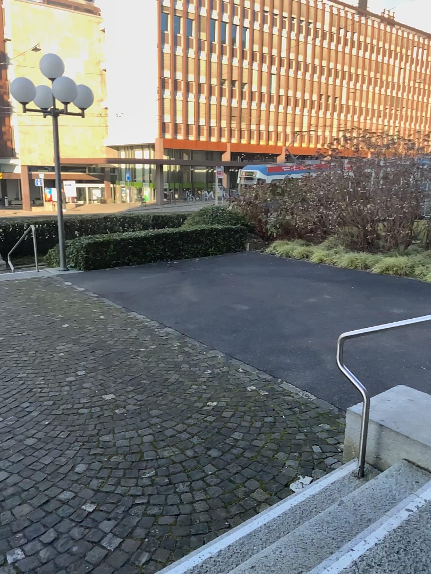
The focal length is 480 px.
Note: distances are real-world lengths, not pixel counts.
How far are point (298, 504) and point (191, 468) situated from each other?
0.84 m

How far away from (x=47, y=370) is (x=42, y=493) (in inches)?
75.0

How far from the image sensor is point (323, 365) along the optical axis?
195 inches

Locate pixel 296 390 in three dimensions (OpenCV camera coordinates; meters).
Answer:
(0.76, 1.02, 4.47)

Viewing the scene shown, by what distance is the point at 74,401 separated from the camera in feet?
13.7

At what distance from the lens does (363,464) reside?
3.06m

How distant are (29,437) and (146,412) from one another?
93 centimetres

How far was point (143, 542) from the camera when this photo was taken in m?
2.60

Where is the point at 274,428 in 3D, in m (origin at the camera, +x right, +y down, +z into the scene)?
(0.47, 1.17, 3.79)

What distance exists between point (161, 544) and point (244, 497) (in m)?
0.62

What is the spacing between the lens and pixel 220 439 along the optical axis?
11.9 ft

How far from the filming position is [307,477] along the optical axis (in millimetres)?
3094

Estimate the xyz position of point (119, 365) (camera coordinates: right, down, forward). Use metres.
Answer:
(-0.99, 0.88, 4.93)

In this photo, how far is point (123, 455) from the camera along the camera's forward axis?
3.41 m

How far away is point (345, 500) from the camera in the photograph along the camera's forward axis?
103 inches

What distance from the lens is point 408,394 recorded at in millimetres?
3359
